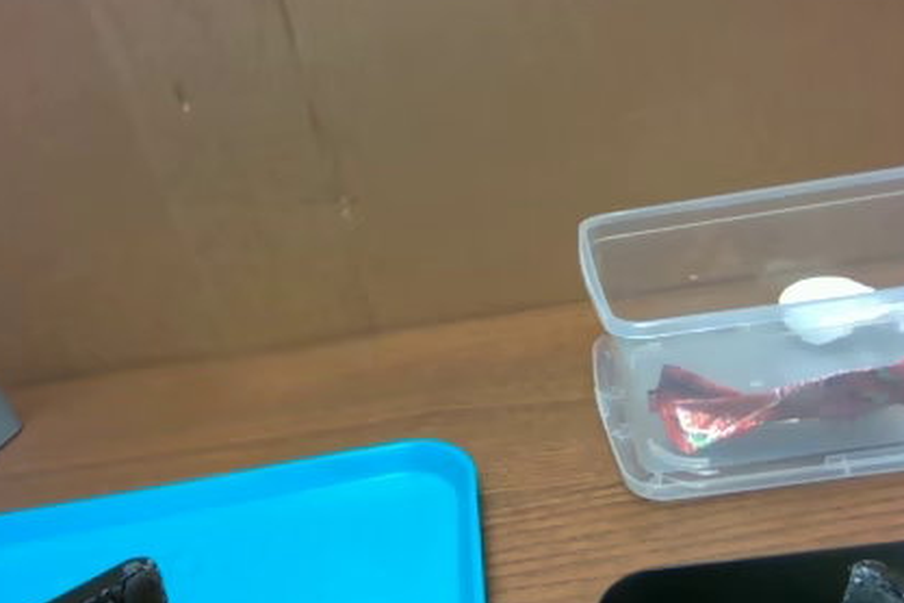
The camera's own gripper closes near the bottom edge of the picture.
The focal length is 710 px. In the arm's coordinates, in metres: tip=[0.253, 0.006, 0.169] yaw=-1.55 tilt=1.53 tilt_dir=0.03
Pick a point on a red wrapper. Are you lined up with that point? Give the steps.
Red wrapper: at (781, 404)
Going straight down, the gripper lands: below the image
Offset right in the image: about 0.119 m
Offset up in the image: about 0.237 m
Image right, in the arm's axes = (cos(yaw), sin(yaw)) = (cos(-1.55), sin(-1.55)) = (0.021, -1.000)
Image up, in the arm's axes = (-sin(yaw), cos(yaw)) = (1.000, 0.021)
Move = offset right * image right + offset up * image up = 0.119 * (0.021, -1.000) + 0.237 * (1.000, 0.021) = (0.239, -0.114) m
Goal = tip + move = (0.253, 0.006) + (0.239, -0.114) = (0.492, -0.108) m
Distance to move = sqrt(0.239^2 + (-0.114)^2) = 0.265 m
Lined up (within 0.02 m)? 0.265 >= 0.02, so no
